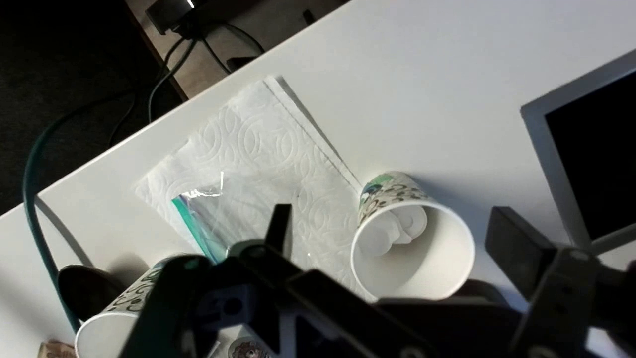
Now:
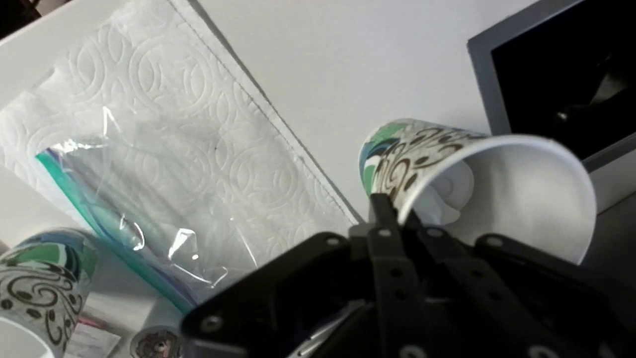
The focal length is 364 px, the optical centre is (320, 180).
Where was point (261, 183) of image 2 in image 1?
[333, 224]
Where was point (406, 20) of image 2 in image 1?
[460, 92]
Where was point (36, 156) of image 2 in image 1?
[171, 200]
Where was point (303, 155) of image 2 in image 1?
hidden
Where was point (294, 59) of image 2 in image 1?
[362, 127]
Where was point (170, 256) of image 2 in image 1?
hidden
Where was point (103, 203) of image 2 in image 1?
[216, 238]
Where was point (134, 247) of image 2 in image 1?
hidden
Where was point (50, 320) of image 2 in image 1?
hidden
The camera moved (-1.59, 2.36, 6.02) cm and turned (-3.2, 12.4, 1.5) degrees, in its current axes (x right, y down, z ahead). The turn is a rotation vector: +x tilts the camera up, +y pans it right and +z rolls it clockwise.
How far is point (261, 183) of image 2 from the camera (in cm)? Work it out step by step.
In image 1: (333, 224)
Lens distortion: small
With the camera's turn undone = (333, 224) rotated by (3.2, -12.4, -1.5) degrees = (255, 205)
Shift in y = 205 - 183 = 22 px
Pixels from centre = 205 - 180 = 25 px
Depth = (focal length · move down - pixels from centre · move ahead) / shift = (364 · 2.36 - 25 · 6.02) / 22 = (859.04 - 150.5) / 22 = 708.54 / 22 = 32.2 cm
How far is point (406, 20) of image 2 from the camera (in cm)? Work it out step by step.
In image 1: (460, 92)
Lens distortion: small
With the camera's turn undone = (460, 92) rotated by (3.2, -12.4, -1.5) degrees = (374, 73)
Shift in y = 73 - 20 = 53 px
Pixels from centre = 73 - 180 = -107 px
Depth = (focal length · move down - pixels from centre · move ahead) / shift = (364 · 2.36 - (-107) · 6.02) / 53 = (859.04 - (-644.14)) / 53 = 1503.18 / 53 = 28.4 cm
